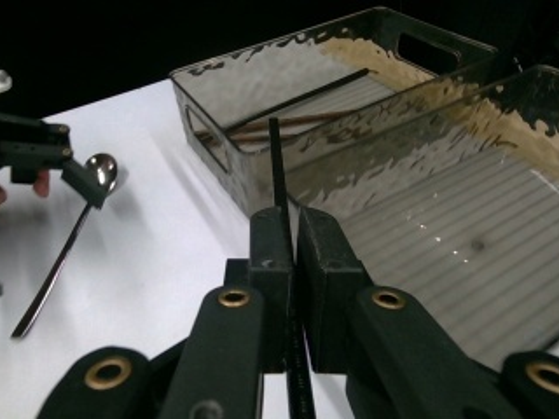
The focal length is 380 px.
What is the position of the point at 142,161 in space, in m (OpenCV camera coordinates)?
(-0.141, -0.049, 0.379)

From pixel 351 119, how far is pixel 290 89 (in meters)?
0.168

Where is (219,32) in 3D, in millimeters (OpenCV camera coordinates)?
(-144, -421, 889)

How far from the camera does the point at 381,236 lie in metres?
0.300

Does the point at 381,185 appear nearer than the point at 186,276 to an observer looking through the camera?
No

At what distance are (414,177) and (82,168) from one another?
27.2 centimetres

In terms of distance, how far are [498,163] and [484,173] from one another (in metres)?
0.022

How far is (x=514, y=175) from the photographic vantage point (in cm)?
34.3

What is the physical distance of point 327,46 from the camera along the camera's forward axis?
43.1 cm

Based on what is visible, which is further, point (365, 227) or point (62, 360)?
point (365, 227)

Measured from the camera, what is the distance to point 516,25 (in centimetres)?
110.7

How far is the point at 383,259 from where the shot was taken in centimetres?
28.5

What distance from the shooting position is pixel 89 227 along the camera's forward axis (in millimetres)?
317

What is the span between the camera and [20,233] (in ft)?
1.034

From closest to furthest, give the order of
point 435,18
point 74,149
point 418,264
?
point 418,264, point 74,149, point 435,18

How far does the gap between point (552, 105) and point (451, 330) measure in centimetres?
22.0

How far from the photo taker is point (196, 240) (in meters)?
0.304

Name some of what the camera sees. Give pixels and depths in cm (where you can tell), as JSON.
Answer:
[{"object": "white tabletop", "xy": [144, 288], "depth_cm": 27.3}, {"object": "shiny steel spoon", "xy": [60, 257], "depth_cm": 29.3}, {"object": "thin black chopstick", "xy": [276, 161]}]
